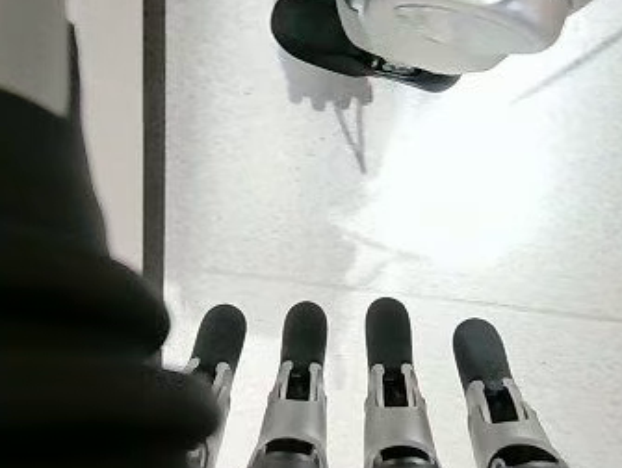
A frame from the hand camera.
1. So how far is the point at (116, 203) from the point at (621, 143) (centimetres)? Answer in JSON.
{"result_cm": 46.1}
2. From this vantage point, how far off is the point at (504, 168) (centimetres)? Answer in JSON.
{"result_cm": 56.0}
3. What's the spatial distance between the point at (504, 168) and the point at (587, 457) (centimetres)? Answer in JSON.
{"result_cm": 30.9}
